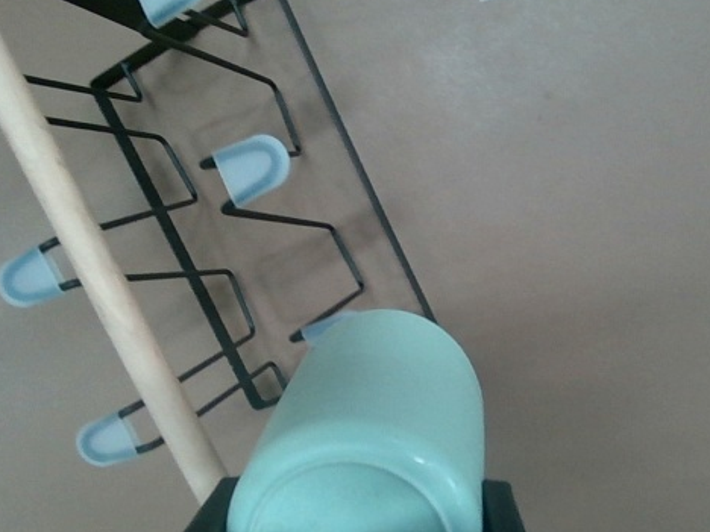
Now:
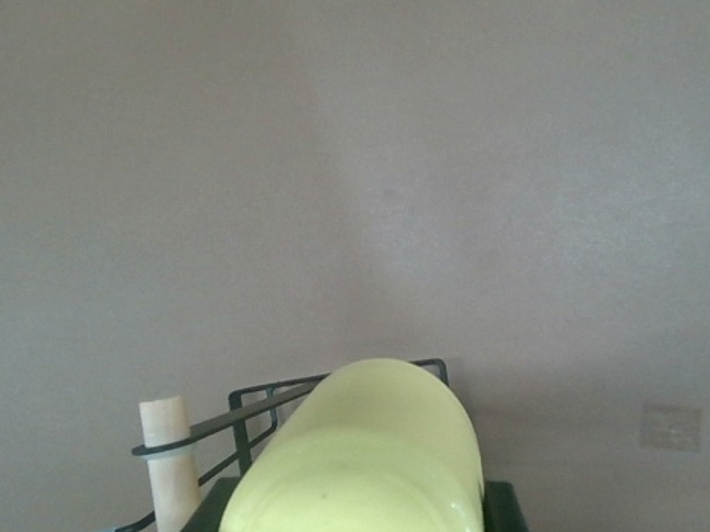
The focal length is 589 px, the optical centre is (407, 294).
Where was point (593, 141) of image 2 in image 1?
out of view
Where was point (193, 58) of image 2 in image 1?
out of view
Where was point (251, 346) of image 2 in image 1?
[98, 43]
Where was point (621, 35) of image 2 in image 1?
out of view
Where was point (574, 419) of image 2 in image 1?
[410, 0]
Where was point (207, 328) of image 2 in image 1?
[51, 41]
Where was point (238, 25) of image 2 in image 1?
out of view
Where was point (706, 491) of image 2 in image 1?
[545, 27]
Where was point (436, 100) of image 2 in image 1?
out of view
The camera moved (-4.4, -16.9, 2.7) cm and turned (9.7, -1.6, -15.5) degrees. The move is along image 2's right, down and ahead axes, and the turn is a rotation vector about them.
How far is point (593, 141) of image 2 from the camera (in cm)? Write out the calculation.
Same point in image 1: out of view, so can't triangulate
Depth by eye: about 32.2 cm
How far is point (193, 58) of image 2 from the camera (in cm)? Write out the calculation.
Same point in image 1: out of view, so can't triangulate
Depth by eye: about 37.5 cm
